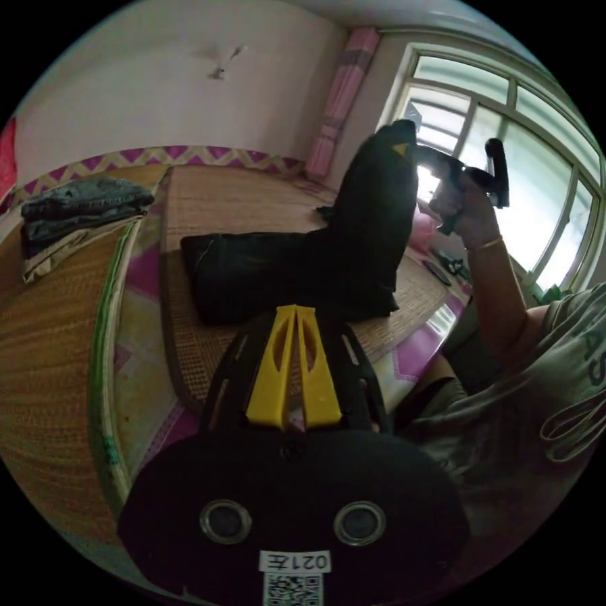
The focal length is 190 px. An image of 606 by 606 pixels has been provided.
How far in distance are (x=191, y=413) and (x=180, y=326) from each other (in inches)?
5.76

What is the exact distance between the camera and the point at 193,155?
4.893ft

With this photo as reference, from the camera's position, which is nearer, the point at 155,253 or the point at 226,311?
the point at 226,311

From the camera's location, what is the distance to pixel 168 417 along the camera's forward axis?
19.3cm

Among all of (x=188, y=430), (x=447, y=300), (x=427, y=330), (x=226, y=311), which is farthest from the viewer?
(x=447, y=300)

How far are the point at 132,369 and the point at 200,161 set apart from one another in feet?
7.62

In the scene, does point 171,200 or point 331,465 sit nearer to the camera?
point 331,465

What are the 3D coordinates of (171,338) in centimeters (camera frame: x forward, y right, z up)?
(26.6, -21.4, -5.8)

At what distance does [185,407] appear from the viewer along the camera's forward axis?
0.696ft

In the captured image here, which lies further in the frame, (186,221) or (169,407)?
(186,221)

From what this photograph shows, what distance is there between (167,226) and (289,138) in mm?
2298

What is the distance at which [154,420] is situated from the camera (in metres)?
0.18

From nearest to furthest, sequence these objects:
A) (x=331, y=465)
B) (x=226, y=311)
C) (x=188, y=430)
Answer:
(x=331, y=465) < (x=188, y=430) < (x=226, y=311)

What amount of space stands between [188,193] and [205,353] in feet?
3.03

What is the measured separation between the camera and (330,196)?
5.600 ft

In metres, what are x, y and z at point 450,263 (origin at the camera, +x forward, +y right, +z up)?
(1.177, 1.108, 0.296)

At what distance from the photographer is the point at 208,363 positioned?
0.849ft

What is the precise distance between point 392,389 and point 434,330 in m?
0.35

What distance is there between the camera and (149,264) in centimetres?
37.9

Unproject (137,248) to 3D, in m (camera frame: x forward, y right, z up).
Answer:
(0.403, -0.464, 0.156)

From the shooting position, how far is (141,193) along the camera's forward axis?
42.8 cm

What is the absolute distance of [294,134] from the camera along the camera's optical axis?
1.87 meters

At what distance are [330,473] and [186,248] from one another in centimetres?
50.0
